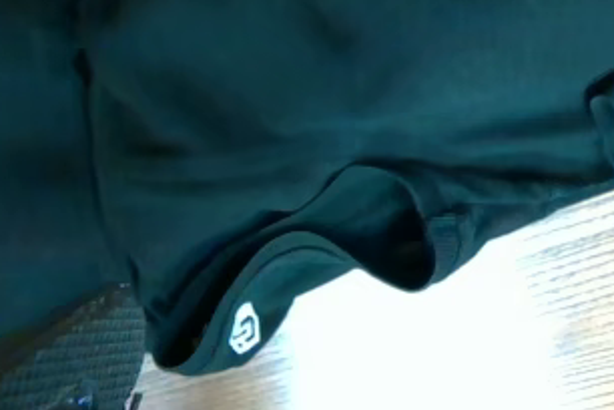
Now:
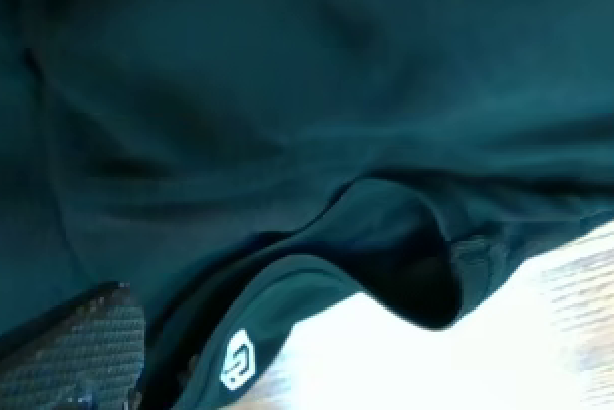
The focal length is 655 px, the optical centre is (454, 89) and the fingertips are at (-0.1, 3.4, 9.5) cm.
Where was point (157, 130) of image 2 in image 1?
[180, 117]
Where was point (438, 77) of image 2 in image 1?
[412, 78]
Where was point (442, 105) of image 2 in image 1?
[417, 102]
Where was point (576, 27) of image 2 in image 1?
[527, 33]
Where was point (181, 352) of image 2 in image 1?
[196, 317]
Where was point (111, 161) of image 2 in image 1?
[143, 144]
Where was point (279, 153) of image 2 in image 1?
[281, 142]
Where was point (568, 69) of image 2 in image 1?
[523, 70]
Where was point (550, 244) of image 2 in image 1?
[515, 224]
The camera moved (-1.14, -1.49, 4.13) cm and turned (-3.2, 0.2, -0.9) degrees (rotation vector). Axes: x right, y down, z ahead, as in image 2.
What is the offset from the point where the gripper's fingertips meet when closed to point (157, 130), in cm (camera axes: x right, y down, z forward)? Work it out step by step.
In image 1: (180, 117)
Lens distortion: small
With the camera's turn undone = (180, 117) rotated by (3.2, -0.2, 0.9) degrees = (177, 76)
Parallax in y = 76 - 130 = -54 px
Pixels from centre = 76 - 89 = -13 px
Depth = (focal length × move down - pixels from centre × move ahead) / parallax = (655 × (-1.49) - (-13) × 4.13) / (-54) = (-975.95 - (-53.69)) / (-54) = -922.26 / (-54) = 17.1 cm
Right of the camera = (x - centre x) × depth / focal length = (157 - 454) × 17.1 / 655 = -7.8 cm
Down from the camera = (y - centre y) × depth / focal length = (130 - 89) × 17.1 / 655 = 1.1 cm
From the fingertips = (right, down, depth) - fingertips = (-7.8, 1.1, 17.1) - (-0.1, 3.4, 9.5) = (-7.7, -2.3, 7.6) cm
Between the fingers? no
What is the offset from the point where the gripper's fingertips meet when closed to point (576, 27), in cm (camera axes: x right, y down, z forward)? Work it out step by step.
In image 1: (527, 33)
Lens distortion: small
With the camera's turn undone = (527, 33) rotated by (3.2, -0.2, 0.9) degrees = (526, -3)
Parallax in x = 526 - 576 = -50 px
Pixels from centre = 526 - 454 = 72 px
Depth = (focal length × move right - pixels from centre × move ahead) / parallax = (655 × (-1.14) - 72 × 4.13) / (-50) = (-746.7 - 297.36) / (-50) = -1044.06 / (-50) = 20.9 cm
Right of the camera = (x - centre x) × depth / focal length = (576 - 454) × 20.9 / 655 = 3.9 cm
Down from the camera = (y - centre y) × depth / focal length = (27 - 89) × 20.9 / 655 = -2.0 cm
From the fingertips = (right, down, depth) - fingertips = (3.9, -2.0, 20.9) - (-0.1, 3.4, 9.5) = (4.0, -5.4, 11.4) cm
Between the fingers? no
